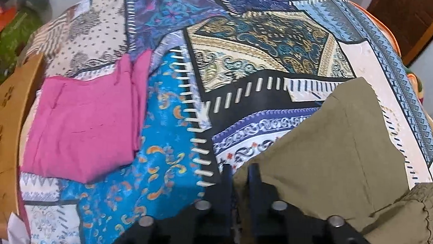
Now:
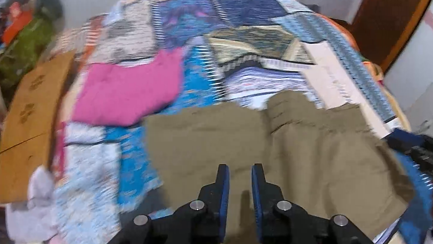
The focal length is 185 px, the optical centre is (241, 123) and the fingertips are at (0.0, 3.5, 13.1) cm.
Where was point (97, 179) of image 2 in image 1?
out of view
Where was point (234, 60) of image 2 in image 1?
[231, 87]
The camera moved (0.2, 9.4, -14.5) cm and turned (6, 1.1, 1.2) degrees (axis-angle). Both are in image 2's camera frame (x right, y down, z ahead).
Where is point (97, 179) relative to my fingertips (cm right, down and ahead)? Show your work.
Match in image 1: out of view, so can't triangulate
Estimated depth ~ 22.2 cm
Right of the camera ~ -23.2 cm
Down from the camera ~ 9.0 cm
From the fingertips = (right, down, depth) - fingertips = (-23.2, 9.0, 22.2) - (0.0, 3.5, 13.1) = (-23.2, 5.5, 9.1) cm
Would the fingertips close on that exact spot? no
